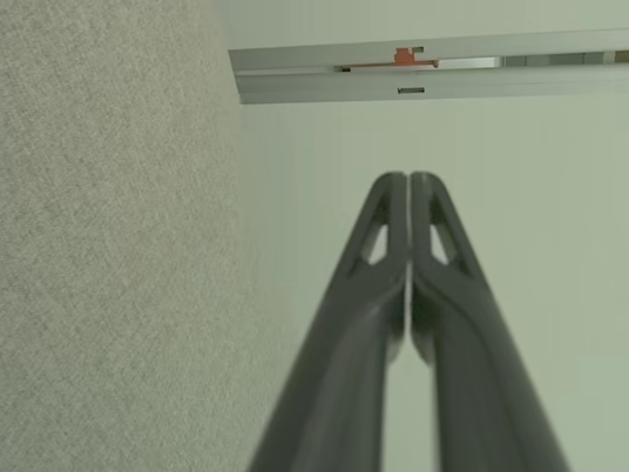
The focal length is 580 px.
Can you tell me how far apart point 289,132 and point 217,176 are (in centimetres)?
42.2

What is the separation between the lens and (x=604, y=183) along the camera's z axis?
0.76 m

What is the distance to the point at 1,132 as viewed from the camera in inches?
7.90

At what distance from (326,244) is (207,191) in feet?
1.79

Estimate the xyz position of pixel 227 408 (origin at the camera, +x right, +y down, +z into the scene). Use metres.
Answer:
(-0.053, 0.108, 0.393)

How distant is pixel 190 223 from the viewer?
1.119 ft

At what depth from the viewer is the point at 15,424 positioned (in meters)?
0.22

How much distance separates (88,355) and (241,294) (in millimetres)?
179

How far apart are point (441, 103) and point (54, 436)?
61.0 centimetres

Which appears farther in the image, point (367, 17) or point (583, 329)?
point (583, 329)

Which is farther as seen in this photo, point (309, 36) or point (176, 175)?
point (309, 36)

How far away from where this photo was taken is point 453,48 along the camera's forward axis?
0.68m

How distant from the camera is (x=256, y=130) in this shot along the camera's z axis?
31.35 inches

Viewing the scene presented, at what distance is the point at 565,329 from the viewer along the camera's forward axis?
3.120 ft

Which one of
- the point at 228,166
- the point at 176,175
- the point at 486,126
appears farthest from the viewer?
the point at 486,126

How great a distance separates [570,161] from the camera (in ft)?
2.45

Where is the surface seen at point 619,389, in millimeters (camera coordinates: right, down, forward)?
(561, 284, 1028)

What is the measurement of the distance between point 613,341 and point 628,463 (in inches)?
15.35

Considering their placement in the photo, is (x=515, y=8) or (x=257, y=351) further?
(x=515, y=8)

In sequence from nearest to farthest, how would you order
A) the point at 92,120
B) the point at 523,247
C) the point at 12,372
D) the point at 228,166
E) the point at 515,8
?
1. the point at 12,372
2. the point at 92,120
3. the point at 228,166
4. the point at 515,8
5. the point at 523,247

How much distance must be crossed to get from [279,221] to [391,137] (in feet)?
0.74

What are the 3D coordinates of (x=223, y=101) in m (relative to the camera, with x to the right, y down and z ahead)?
(-0.062, -0.094, 0.402)

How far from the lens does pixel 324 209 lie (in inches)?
34.08
